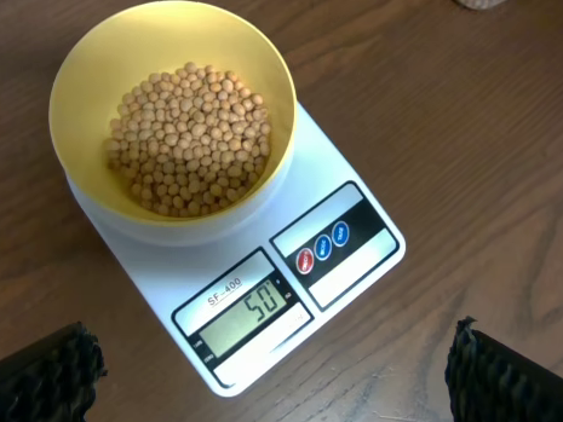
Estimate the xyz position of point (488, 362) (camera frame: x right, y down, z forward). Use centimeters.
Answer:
(4.5, 3.3, 8.5)

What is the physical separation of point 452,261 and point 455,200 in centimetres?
4.5

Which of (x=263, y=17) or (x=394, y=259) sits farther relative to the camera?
(x=263, y=17)

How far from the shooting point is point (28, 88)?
0.898 feet

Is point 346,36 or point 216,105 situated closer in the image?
point 216,105

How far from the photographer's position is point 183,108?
0.23 metres

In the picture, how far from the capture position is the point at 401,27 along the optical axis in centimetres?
31.4

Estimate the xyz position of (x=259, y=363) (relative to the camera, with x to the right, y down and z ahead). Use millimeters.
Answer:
(-13, 90, 231)

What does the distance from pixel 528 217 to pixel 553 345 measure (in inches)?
3.52

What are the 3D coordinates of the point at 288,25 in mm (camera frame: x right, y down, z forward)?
(6, -143, 304)

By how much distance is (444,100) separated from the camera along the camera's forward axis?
30.1 cm

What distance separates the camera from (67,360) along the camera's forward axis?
8.7cm

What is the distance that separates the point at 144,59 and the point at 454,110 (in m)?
0.22

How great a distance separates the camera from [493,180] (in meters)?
0.29

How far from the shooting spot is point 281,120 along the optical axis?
0.21 meters

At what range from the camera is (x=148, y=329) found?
0.802 ft

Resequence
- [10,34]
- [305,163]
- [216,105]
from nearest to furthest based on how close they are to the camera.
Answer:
[216,105] → [305,163] → [10,34]

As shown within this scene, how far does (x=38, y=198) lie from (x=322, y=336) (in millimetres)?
207

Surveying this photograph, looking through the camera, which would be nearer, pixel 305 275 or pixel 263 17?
pixel 305 275

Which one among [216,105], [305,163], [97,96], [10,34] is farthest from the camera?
[10,34]

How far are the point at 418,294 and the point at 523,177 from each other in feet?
0.40

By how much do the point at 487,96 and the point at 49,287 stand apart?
342 millimetres

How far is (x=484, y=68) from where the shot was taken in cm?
31.2
